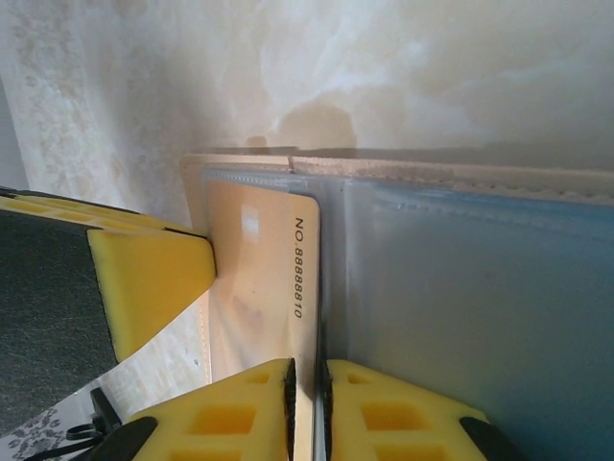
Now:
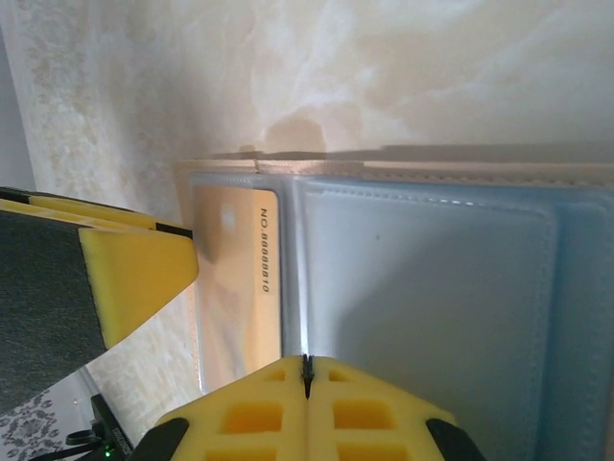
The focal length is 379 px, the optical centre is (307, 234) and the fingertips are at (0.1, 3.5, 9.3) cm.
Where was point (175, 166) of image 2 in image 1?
[182, 161]
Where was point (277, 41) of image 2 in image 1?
[296, 10]
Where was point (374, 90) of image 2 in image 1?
[424, 71]
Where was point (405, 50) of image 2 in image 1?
[471, 16]
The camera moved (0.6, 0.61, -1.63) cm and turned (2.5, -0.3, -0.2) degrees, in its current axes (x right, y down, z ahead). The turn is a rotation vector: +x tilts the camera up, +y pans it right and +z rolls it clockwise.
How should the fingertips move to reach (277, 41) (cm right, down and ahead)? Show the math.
In image 1: (296, 10)
Lens distortion: small
Without the rotation = (296, 10) rotated by (-2.5, 0.3, 0.2) degrees = (299, 32)
Parallax in x = 299 − 277 = 22 px
Pixels from centre = 299 − 307 = -8 px
Depth = (focal length × move right − pixels from centre × move ahead) / parallax = (379 × 0.6 − (-8) × (-1.63)) / 22 = (227.4 − 13.04) / 22 = 214.36 / 22 = 9.7 cm
Right of the camera = (x − centre x) × depth / focal length = (277 − 307) × 9.7 / 379 = -0.8 cm
Down from the camera = (y − centre y) × depth / focal length = (41 − 234) × 9.7 / 379 = -4.9 cm
Offset = (right, down, depth) − fingertips = (-0.8, -4.9, 9.7) − (0.1, 3.5, 9.3) = (-0.9, -8.4, 0.4) cm
Would closing now pinch that exact spot? no
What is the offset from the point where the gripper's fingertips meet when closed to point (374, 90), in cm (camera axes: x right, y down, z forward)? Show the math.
In image 1: (424, 71)
Lens distortion: small
Without the rotation = (424, 71) rotated by (-2.5, 0.3, 0.2) degrees = (425, 90)
Parallax in x = 425 − 374 = 51 px
Pixels from centre = 425 − 307 = 118 px
Depth = (focal length × move right − pixels from centre × move ahead) / parallax = (379 × 0.6 − 118 × (-1.63)) / 51 = (227.4 − (-192.34)) / 51 = 419.74 / 51 = 8.2 cm
Right of the camera = (x − centre x) × depth / focal length = (374 − 307) × 8.2 / 379 = 1.4 cm
Down from the camera = (y − centre y) × depth / focal length = (90 − 234) × 8.2 / 379 = -3.1 cm
Offset = (right, down, depth) − fingertips = (1.4, -3.1, 8.2) − (0.1, 3.5, 9.3) = (1.3, -6.6, -1.1) cm
Would closing now pinch that exact spot? no
